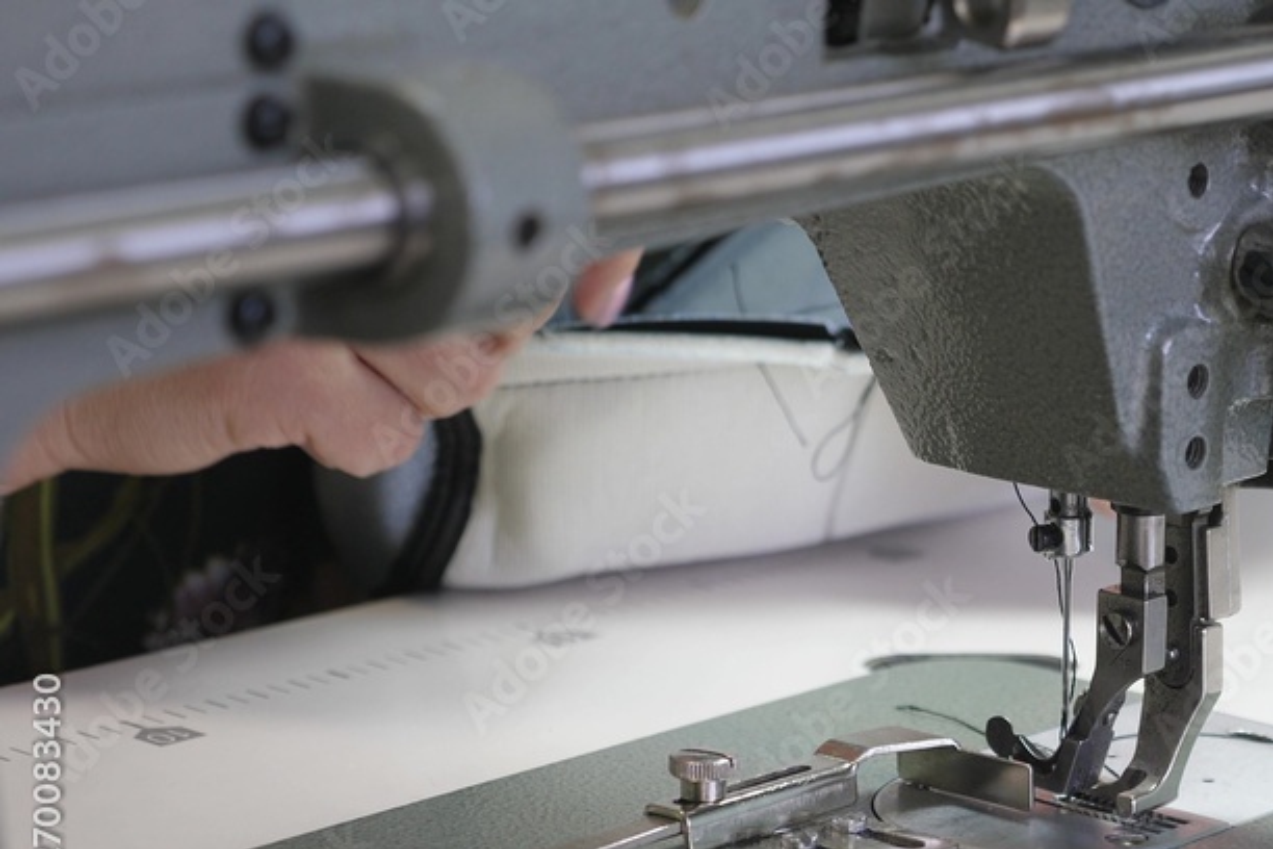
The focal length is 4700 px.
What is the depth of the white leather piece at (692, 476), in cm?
110.8
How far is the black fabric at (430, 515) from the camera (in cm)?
109.8
